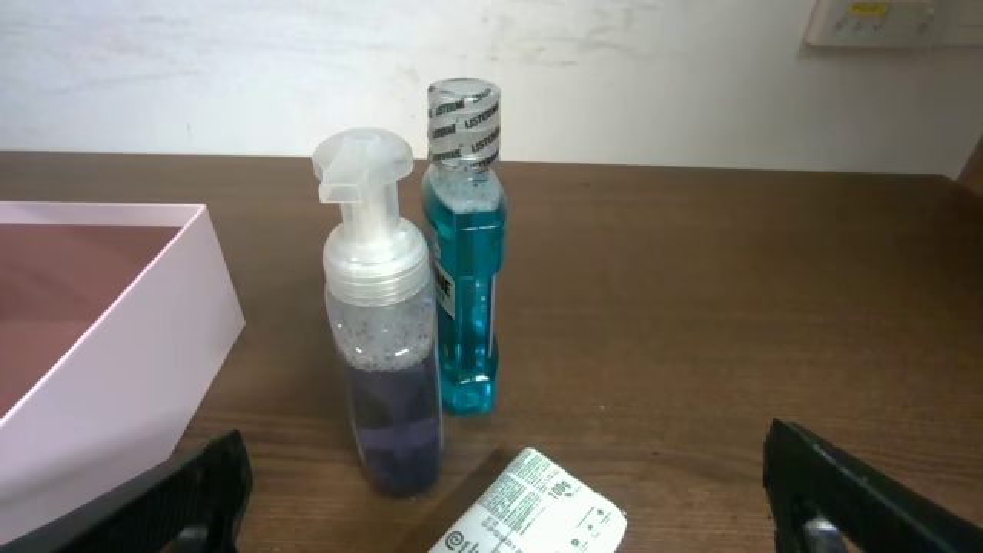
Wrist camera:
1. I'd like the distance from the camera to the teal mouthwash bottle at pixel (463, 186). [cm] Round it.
The estimated depth of the teal mouthwash bottle at pixel (463, 186) from the camera is 21 cm.
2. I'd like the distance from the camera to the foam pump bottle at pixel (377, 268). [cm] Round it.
The estimated depth of the foam pump bottle at pixel (377, 268) from the camera is 18 cm.
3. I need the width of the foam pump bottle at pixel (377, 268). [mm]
The foam pump bottle at pixel (377, 268) has a width of 40 mm.
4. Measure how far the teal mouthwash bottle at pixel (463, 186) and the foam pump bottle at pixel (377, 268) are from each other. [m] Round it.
The actual distance between the teal mouthwash bottle at pixel (463, 186) and the foam pump bottle at pixel (377, 268) is close to 0.06 m.
